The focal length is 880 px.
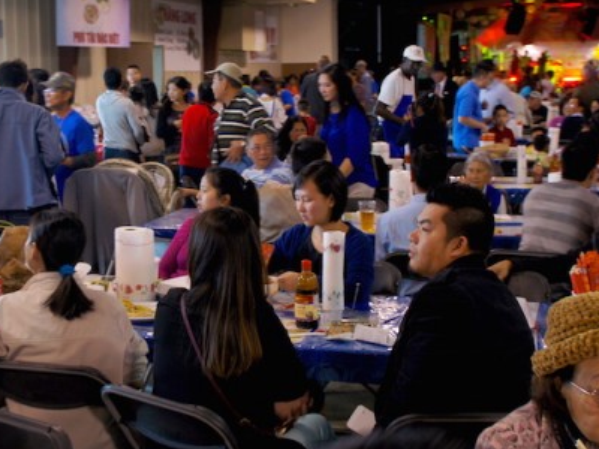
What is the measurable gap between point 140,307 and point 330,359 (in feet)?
2.96

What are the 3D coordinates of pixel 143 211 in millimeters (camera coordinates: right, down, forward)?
(-981, -80, 5443)

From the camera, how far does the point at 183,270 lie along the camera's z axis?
416cm

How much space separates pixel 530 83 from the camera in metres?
15.8

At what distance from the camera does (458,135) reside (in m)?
8.96

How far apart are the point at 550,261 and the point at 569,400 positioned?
8.29 ft

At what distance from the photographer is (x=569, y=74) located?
18.6 meters

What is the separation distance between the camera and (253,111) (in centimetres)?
653

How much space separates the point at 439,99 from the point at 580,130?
137 centimetres

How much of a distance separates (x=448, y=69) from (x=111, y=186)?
44.2 feet

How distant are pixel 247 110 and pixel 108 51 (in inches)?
182

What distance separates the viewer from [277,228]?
4.78 metres

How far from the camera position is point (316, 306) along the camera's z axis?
3.55 metres

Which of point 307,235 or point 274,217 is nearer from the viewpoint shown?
point 307,235

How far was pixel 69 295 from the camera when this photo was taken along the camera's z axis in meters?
2.76

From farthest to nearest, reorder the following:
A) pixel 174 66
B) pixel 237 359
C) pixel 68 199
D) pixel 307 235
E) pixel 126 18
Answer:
pixel 174 66
pixel 126 18
pixel 68 199
pixel 307 235
pixel 237 359

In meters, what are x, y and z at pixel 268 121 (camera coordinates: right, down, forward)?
(-0.23, -0.76, 6.49)

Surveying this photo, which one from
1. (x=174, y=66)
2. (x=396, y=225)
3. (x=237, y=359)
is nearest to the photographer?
(x=237, y=359)

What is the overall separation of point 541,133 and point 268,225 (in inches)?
194

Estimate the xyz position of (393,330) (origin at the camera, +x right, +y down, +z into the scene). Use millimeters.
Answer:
(344, 390, 3312)

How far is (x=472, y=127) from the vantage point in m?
8.81

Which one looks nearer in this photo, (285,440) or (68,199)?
(285,440)

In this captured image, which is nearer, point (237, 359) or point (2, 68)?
point (237, 359)
